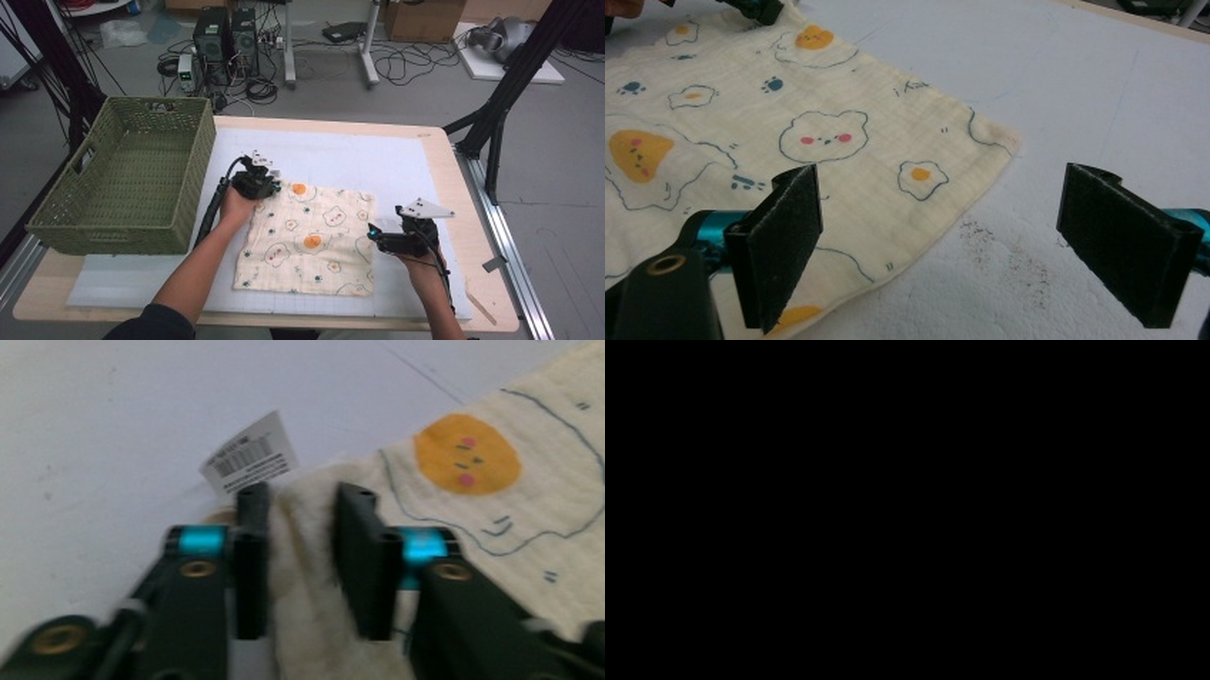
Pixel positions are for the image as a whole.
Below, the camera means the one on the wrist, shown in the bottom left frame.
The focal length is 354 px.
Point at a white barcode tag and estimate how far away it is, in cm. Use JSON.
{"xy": [249, 454], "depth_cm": 9.8}
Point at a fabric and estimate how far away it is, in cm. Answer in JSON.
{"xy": [306, 547], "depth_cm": 9.5}
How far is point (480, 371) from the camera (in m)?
0.151
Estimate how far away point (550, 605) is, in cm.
10.2
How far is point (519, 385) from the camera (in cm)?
14.7
